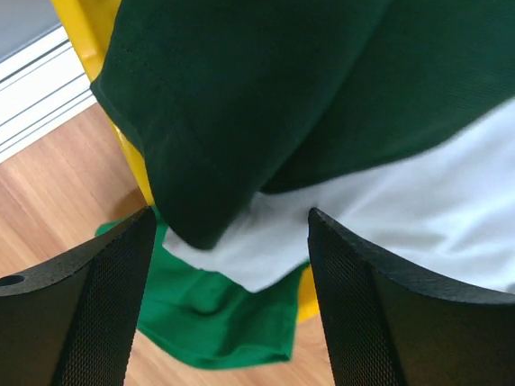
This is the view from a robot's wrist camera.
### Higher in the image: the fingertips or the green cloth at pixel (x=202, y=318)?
the fingertips

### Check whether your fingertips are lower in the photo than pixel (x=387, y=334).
no

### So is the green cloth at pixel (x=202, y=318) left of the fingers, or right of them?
left

